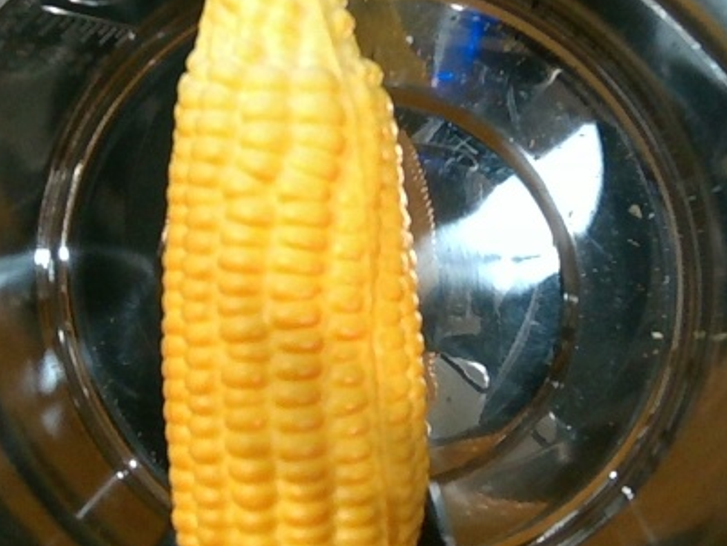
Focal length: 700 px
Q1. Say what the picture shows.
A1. The picture shows a close-up of a husked ear of corn in front of a shiny, round, bowl-like object.

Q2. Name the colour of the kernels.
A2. Golden yellow

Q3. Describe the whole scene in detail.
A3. A yellow ear of corn with rows of plump kernels extends from the top to the bottom of the view, a little left of centre. Behind it is a round, shiny, dark-looking surface with circular rims, bright reflections and what look like a few droplets and specks.

Q4. Depth check: is pixel column 214, row 44 in front of pixel column 457, row 214 from the camera's point of view? Reply YES or NO.
A4. YES

Q5. Work out how far pixel column 296, row 191 is from pixel column 553, row 87. Tell me briefly.
A5. About 11.8cm apart.

Q6. Give me the depth of the corn located at column 292, row 345. Tell me briefly.
A6. I'd say 10.2cm.

Q7. Distance, the corn located at column 292, row 345 to pixel column 214, row 44? Tell me briefly.
A7. The distance is about 4.5cm.

